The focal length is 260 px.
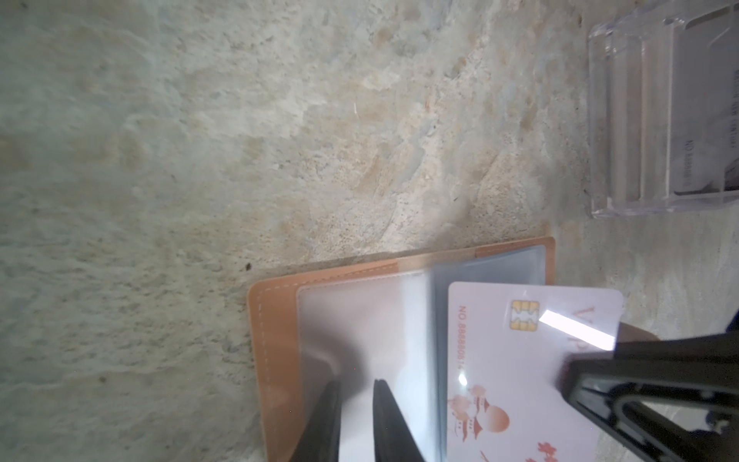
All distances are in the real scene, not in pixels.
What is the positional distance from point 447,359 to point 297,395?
0.224 feet

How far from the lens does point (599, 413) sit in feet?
0.316

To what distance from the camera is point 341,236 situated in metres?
0.099

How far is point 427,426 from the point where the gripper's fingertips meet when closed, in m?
0.051

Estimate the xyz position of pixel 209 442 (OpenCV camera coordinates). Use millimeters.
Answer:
(-50, 62, 86)

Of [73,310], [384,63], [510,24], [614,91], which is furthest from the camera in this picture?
[614,91]

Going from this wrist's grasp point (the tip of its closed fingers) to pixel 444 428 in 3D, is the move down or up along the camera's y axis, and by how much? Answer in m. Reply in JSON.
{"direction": "down", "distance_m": 0.031}

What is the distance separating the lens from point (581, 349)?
0.317 ft

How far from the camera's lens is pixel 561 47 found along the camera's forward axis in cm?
14.2

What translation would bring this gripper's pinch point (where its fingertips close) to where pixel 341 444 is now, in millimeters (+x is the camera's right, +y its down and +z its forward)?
(-6, 24, 9)

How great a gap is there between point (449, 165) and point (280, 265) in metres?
0.084

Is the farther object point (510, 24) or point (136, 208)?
point (510, 24)

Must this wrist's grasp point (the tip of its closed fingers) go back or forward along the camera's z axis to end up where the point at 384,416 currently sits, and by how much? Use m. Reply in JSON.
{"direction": "back", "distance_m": 0.021}

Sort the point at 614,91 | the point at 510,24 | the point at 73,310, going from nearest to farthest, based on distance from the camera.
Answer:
the point at 73,310 → the point at 510,24 → the point at 614,91

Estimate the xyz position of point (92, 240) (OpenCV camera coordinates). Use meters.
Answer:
(-0.073, -0.001, 0.070)

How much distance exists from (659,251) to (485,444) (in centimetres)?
22.5

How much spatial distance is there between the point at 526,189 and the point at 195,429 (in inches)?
6.92

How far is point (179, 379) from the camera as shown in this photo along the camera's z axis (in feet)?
0.266

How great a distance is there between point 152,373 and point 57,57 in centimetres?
8.3

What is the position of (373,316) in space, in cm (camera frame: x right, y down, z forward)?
(0.6, 2.7, 10.5)

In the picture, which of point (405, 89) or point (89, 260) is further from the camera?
point (405, 89)

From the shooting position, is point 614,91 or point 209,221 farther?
point 614,91

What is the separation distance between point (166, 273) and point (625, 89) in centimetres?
27.2

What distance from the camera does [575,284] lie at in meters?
0.165

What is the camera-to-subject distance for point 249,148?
84 millimetres

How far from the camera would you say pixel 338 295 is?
0.098 m

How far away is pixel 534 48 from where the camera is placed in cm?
13.4
